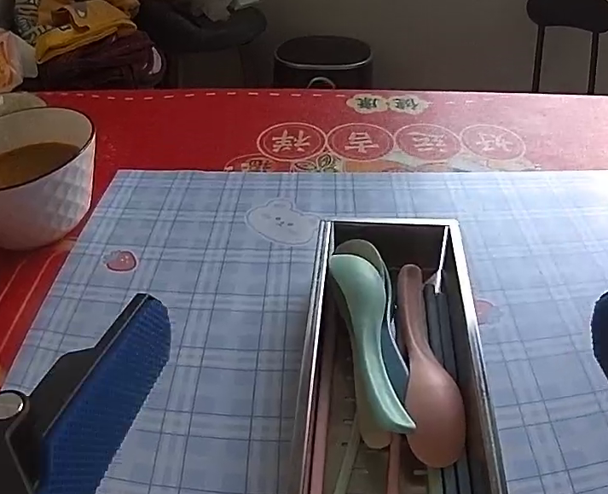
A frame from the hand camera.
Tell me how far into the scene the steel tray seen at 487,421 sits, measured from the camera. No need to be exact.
About 23 centimetres
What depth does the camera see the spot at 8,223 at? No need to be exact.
About 37 centimetres
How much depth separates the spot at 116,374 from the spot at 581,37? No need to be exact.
About 110 centimetres
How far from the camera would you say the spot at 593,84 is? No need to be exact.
About 118 centimetres
